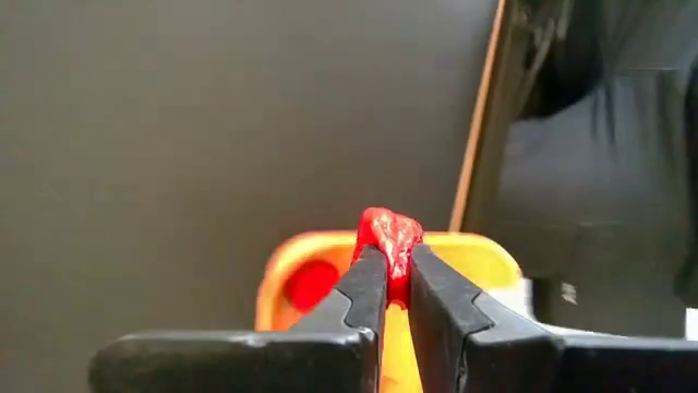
> Any idea how far the orange basket at pixel (480, 254) is from the surface at (101, 59), in centimetres? Leave out the unit.
24.2
> Compute the depth of the orange basket at pixel (480, 254) in camera coordinates. [centimetres] Leave out the unit.
20.3
> What's the depth to the surface at (331, 119), in centimetres? Leave out the unit.
24.8
> I want to know how far the surface at (453, 151) is from the camera. [centimetres] Leave out the unit.
28.7
> Which object, the surface at (71, 213) or the surface at (441, 97), has more distance to the camera?
surface at (441, 97)
